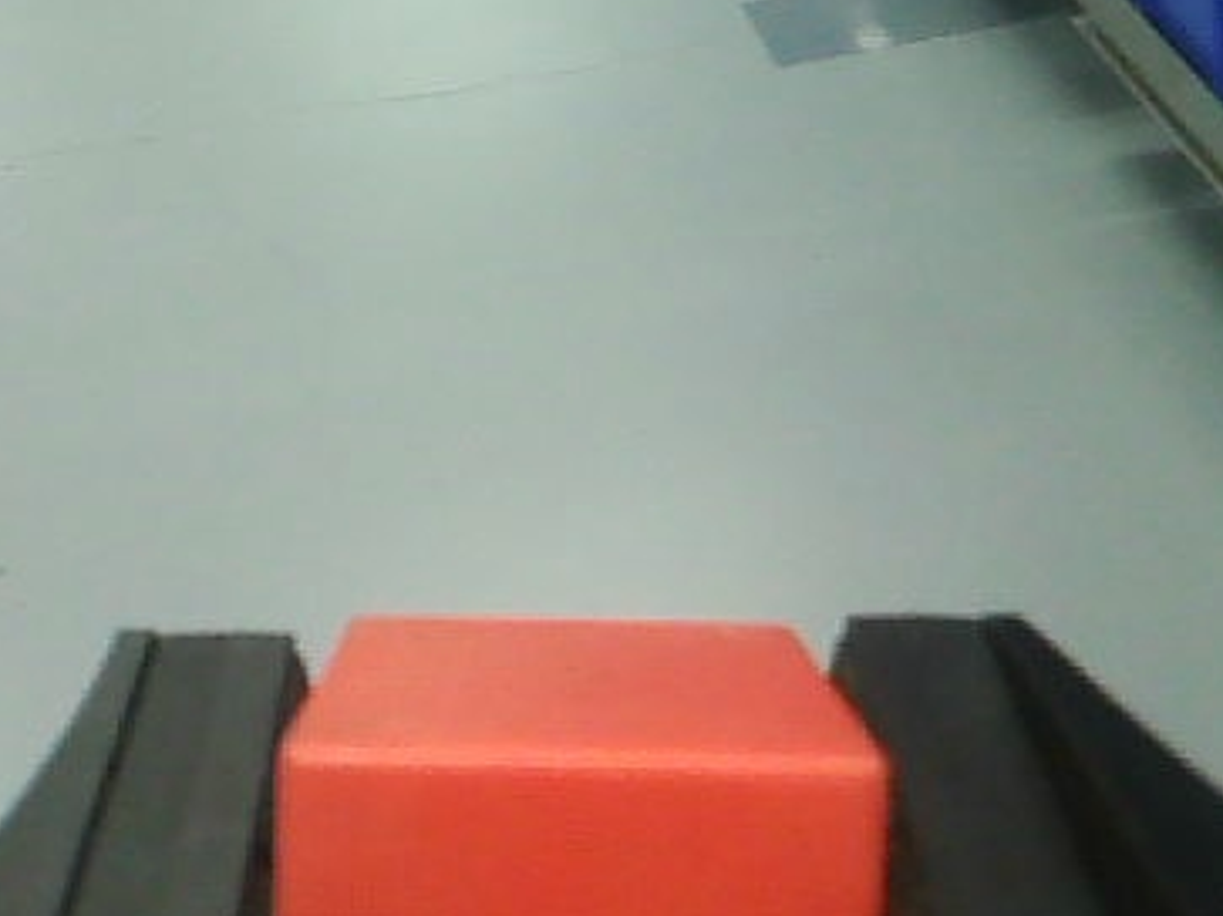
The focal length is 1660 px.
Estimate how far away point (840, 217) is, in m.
1.599
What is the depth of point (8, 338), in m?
1.602
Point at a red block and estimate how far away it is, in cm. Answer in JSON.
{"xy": [577, 850], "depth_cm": 9.2}
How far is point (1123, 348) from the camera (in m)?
1.432
